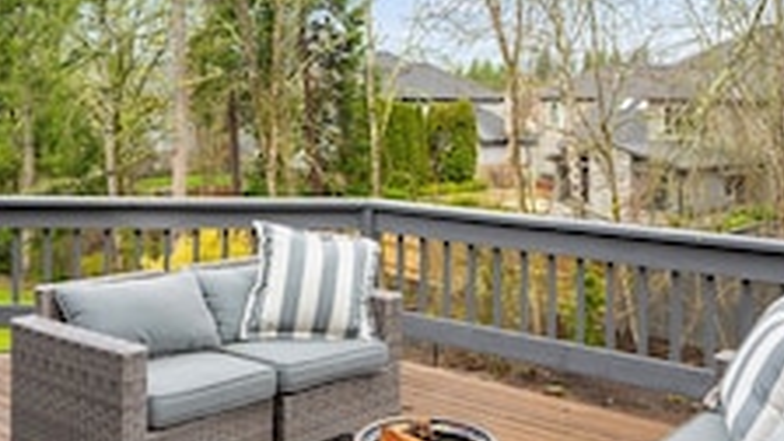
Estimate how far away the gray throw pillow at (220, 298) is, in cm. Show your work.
Endpoints: (225, 264), (225, 344)
Physical size ≈ 32.3 cm
Apparent size = 344 - 264 = 80 px
Focal length ≈ 980 px
Distance = focal length * physical size / apparent size = 980 * 32.3 / 80 = 395.7 cm
